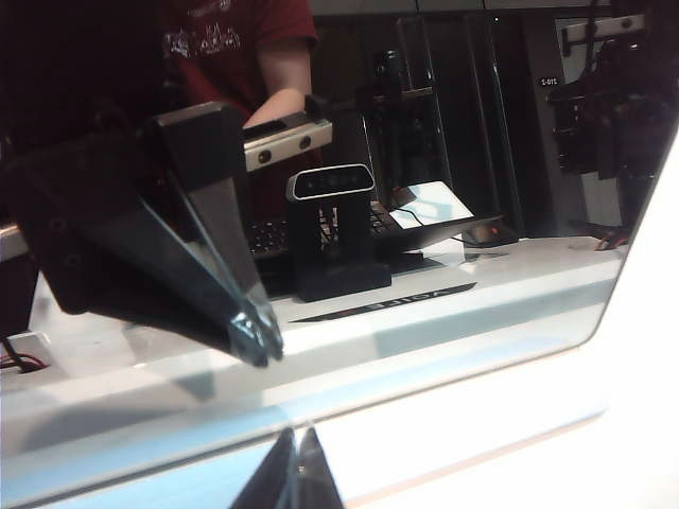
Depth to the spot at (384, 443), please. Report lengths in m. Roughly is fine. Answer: That's 0.13 meters.
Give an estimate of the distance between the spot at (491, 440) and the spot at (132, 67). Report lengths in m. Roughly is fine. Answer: ~0.14 meters
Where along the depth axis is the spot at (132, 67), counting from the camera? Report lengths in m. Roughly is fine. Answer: 0.13 meters, roughly.
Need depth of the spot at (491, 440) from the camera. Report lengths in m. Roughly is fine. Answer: 0.13 meters from the camera.
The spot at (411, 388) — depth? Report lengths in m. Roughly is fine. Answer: About 0.14 meters.
